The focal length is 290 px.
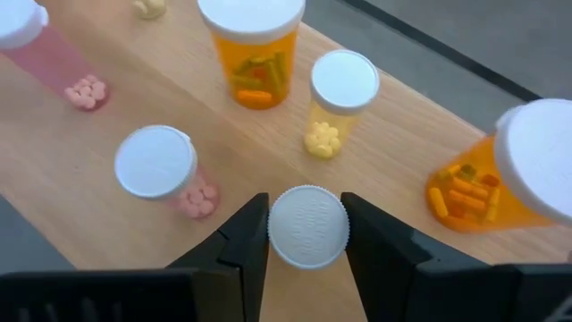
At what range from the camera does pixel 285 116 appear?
172 mm

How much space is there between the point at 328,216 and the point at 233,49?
8.1 centimetres

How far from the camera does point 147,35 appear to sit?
0.191m

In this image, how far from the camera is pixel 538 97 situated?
4.309 feet

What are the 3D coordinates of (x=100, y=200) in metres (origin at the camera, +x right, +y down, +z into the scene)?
(-0.097, 0.022, 0.154)

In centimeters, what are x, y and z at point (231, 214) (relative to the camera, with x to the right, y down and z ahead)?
(-2.7, 2.8, 15.3)

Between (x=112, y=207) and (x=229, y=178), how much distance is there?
6.3 cm

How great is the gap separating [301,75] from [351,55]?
0.234 ft

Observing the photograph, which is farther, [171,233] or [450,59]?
[450,59]

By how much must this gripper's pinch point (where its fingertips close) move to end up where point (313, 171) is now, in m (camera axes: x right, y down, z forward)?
(0.006, -0.012, 0.052)

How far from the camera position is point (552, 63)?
138.0cm

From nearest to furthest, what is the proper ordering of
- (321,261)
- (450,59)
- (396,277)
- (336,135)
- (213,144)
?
(396,277)
(321,261)
(336,135)
(213,144)
(450,59)

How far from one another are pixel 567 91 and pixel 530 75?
0.568ft

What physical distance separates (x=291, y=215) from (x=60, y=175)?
141 millimetres

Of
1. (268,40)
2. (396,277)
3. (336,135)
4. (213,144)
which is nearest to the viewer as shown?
(396,277)

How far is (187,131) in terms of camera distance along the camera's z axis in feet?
0.552

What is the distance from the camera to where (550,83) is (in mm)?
1342

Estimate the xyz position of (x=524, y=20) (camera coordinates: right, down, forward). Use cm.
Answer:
(122.8, -71.3, 146.9)

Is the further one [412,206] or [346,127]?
[412,206]

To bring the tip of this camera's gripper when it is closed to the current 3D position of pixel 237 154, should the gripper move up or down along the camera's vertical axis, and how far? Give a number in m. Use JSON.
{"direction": "up", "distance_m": 0.022}

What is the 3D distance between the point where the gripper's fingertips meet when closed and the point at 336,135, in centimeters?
4.9

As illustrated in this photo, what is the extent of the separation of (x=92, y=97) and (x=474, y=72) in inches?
62.78

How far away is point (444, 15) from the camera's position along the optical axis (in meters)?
1.464

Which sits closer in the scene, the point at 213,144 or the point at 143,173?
the point at 143,173

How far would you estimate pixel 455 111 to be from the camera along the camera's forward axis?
1.276 meters

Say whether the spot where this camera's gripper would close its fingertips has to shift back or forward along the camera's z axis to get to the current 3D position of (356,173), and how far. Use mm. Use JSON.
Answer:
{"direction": "forward", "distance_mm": 52}

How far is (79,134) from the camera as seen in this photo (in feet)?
0.545
